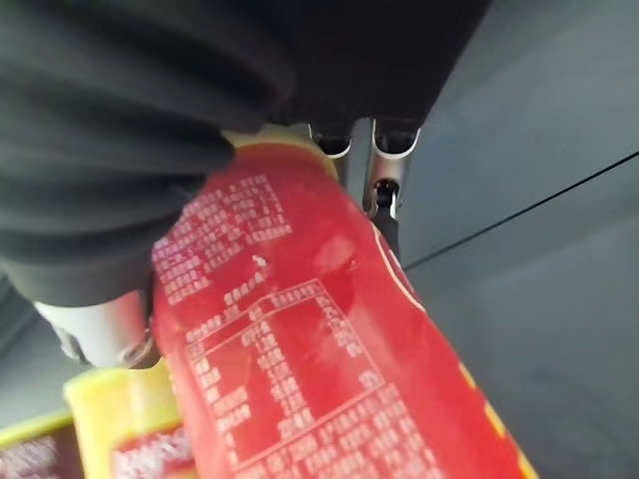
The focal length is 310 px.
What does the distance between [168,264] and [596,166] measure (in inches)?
13.54

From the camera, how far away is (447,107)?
325 mm

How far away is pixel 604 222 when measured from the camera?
0.834 feet

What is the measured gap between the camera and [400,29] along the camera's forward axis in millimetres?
58

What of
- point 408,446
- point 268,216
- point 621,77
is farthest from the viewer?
point 621,77

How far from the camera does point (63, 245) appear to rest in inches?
2.31

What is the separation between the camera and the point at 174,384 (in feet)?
0.259

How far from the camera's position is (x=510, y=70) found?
0.979 ft

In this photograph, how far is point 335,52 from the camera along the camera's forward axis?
6.1 cm

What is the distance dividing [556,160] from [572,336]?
153 mm

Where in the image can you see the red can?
(319,349)

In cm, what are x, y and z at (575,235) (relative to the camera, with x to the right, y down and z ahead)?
(23.3, -1.7, 26.3)

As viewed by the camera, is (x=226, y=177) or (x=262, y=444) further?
(x=226, y=177)

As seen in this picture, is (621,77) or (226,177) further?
(621,77)

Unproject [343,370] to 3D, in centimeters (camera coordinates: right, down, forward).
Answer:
(1.0, 2.6, 7.1)

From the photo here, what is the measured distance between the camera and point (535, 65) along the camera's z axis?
0.288 m

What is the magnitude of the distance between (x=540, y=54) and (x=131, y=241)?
0.387 metres

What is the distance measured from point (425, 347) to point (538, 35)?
36.7 centimetres
